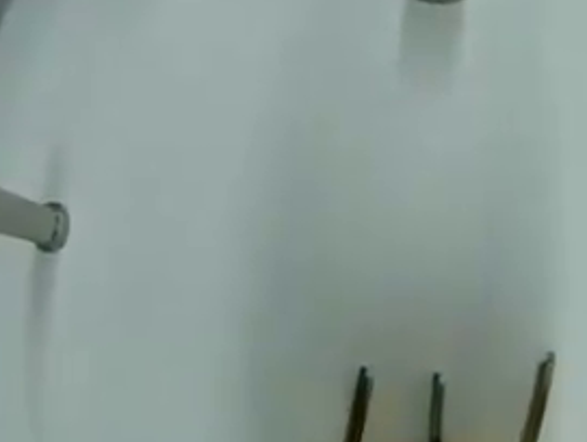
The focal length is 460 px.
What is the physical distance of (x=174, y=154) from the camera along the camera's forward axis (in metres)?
0.152

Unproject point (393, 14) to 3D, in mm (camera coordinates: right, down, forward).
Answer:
(31, -71, 145)

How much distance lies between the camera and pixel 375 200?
133 millimetres

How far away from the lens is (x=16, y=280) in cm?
16.1

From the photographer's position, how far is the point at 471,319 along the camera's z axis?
0.390 ft

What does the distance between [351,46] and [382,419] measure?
0.381 feet

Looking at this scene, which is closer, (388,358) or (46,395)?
(388,358)

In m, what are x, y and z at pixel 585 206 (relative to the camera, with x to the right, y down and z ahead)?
(0.085, -0.005, 0.117)

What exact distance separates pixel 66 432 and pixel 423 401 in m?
0.127

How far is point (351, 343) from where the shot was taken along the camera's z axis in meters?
0.126

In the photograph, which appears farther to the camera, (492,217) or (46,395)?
(46,395)

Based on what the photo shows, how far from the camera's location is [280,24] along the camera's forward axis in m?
0.154

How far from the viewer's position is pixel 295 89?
147 millimetres

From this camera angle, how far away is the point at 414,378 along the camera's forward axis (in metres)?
0.119

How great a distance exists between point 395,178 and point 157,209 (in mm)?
77

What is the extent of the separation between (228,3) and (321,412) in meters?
0.145

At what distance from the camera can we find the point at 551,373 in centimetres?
10.9

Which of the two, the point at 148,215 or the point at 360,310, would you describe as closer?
the point at 360,310

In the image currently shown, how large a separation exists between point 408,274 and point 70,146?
0.135 m

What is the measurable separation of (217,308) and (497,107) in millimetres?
105

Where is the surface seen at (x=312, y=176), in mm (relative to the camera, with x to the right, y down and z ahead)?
(6, -13, 139)
